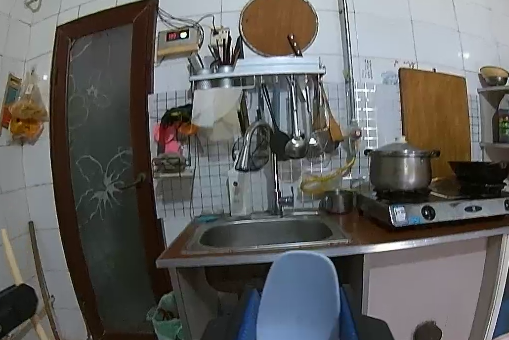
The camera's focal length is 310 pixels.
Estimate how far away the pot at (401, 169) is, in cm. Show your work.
True span: about 18.8 cm
Opposite edges: (403, 142), (403, 194)
Apparent span = 194 - 142 = 52 px
Depth = focal length * true span / apparent span = 310 * 18.8 / 52 = 112.1 cm
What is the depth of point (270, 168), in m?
1.33
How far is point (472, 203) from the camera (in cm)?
99.8
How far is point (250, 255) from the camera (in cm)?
84.3
